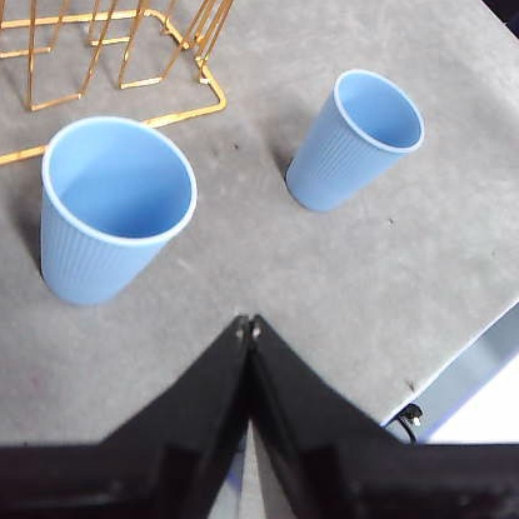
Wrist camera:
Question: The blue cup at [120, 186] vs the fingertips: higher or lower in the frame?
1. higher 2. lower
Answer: 1. higher

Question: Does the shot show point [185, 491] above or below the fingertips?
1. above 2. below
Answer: 2. below

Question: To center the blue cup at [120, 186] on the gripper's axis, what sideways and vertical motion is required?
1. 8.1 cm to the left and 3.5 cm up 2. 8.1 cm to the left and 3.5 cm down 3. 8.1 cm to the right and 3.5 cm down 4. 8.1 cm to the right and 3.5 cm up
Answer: 2. 8.1 cm to the left and 3.5 cm down

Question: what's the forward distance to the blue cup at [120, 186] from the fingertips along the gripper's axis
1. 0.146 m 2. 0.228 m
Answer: 2. 0.228 m

